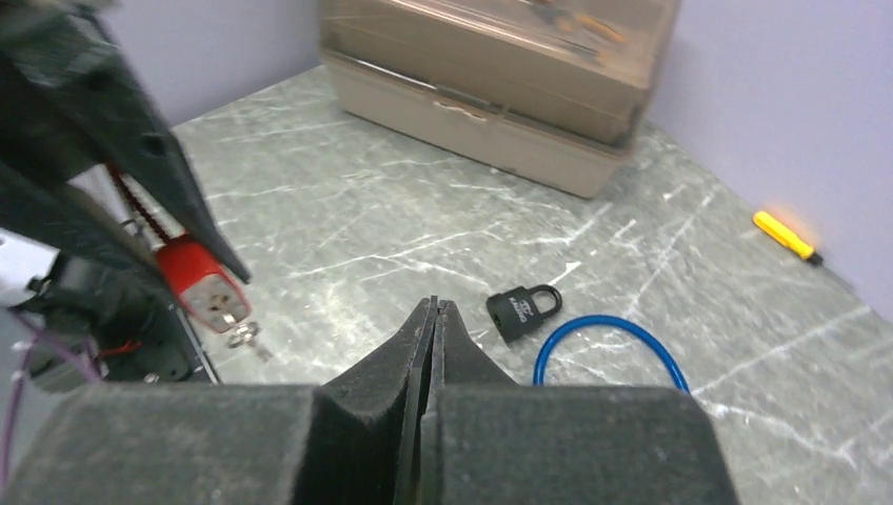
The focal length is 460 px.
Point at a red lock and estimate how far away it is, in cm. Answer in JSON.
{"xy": [200, 283], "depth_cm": 17.7}
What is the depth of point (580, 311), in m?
0.564
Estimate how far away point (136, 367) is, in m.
0.487
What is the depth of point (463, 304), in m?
0.558
